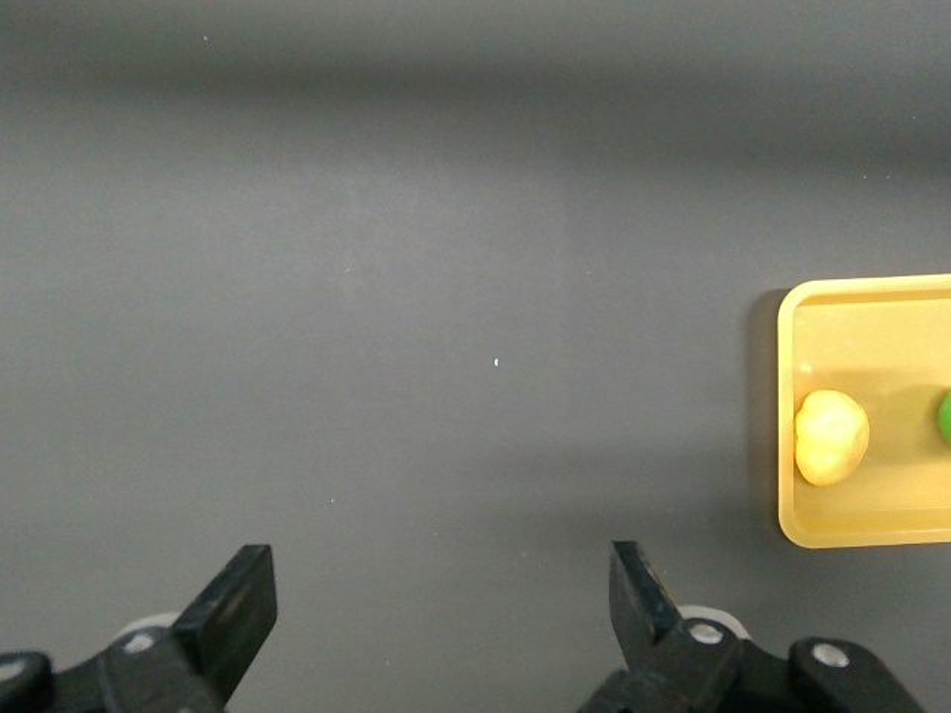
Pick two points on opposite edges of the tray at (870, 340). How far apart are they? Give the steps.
True span ≈ 26.4 cm
Edge pixels: (864, 280), (864, 544)
Apparent span = 544 - 280 = 264 px
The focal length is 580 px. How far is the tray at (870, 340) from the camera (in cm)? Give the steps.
Depth = focal length × true span / apparent span = 580 × 26.4 / 264 = 58.0 cm
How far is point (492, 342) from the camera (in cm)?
57.6
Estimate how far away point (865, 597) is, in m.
0.600
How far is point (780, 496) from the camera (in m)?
0.566
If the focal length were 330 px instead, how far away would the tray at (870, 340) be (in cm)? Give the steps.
Depth = focal length × true span / apparent span = 330 × 26.4 / 264 = 33.0 cm
